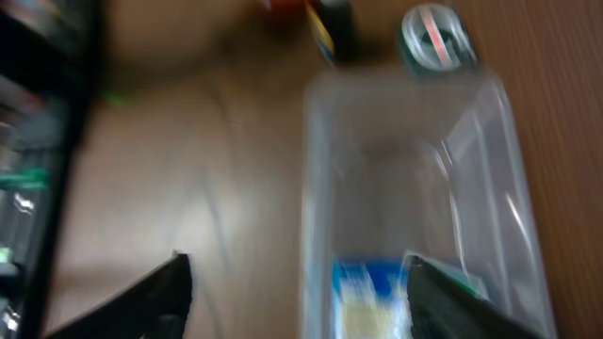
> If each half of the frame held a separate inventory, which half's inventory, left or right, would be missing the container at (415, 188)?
left
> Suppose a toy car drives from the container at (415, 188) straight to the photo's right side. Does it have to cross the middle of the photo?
no
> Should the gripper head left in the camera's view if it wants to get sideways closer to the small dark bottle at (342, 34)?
no
